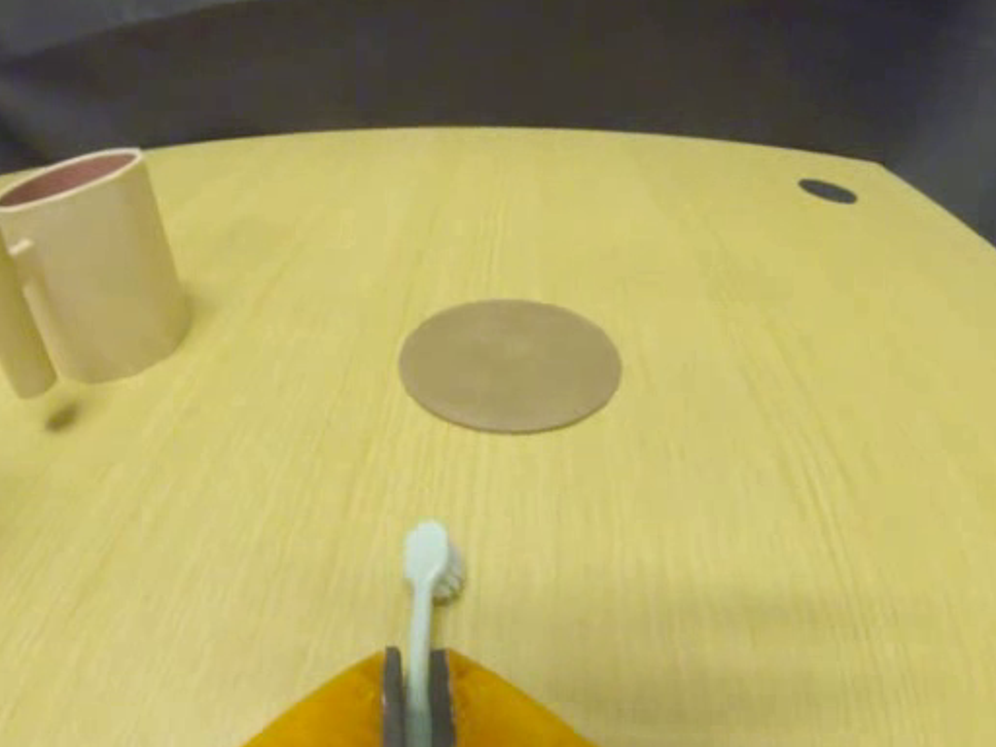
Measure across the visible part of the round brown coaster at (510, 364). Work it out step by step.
Physical size ~ 9.8 cm
Opposite edges: (399, 366), (621, 366)
Size in the image = 621 - 399 = 222 px
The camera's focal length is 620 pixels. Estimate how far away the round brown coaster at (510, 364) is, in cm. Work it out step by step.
Distance from the camera = focal length * physical size / size in the image = 620 * 9.8 / 222 = 27.4 cm
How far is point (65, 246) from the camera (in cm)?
22.6
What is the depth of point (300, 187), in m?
0.484
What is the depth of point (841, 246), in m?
0.362
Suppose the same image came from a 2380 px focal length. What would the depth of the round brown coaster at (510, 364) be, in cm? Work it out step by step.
Distance from the camera = focal length * physical size / size in the image = 2380 * 9.8 / 222 = 105.1 cm
